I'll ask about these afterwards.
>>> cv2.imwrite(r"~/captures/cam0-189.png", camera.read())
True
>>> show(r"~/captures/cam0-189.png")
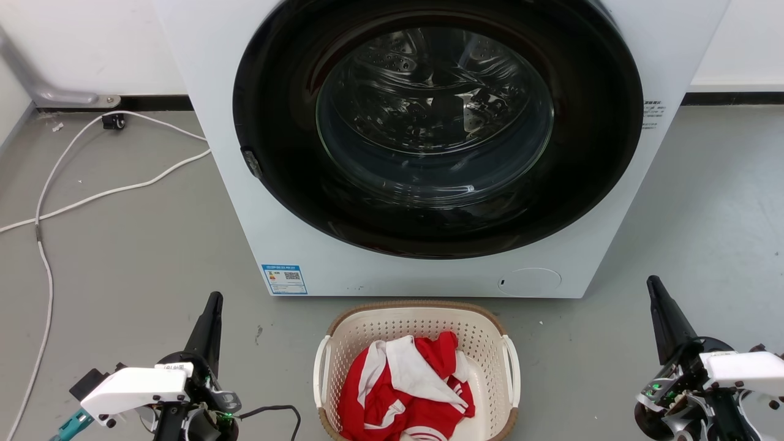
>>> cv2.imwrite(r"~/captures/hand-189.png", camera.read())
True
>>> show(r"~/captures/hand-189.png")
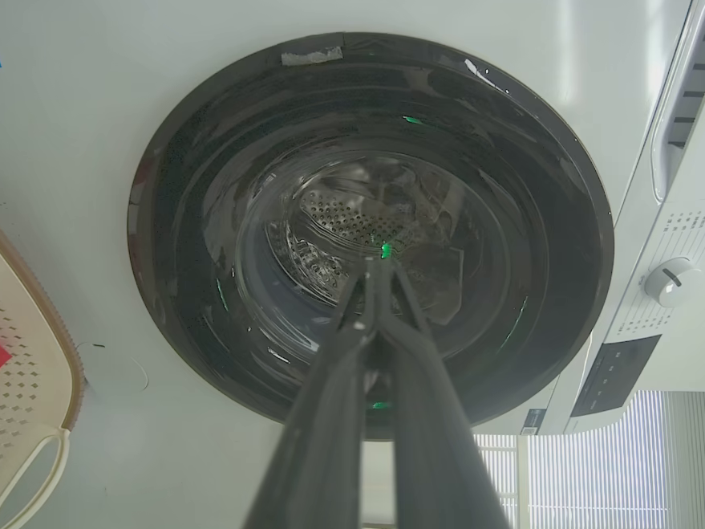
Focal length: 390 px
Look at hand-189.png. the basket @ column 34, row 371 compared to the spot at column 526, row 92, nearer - the spot at column 526, row 92
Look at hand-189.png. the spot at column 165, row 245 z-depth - 41.4 cm
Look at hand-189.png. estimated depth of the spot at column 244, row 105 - 32.6 cm
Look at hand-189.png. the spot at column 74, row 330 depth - 56.9 cm
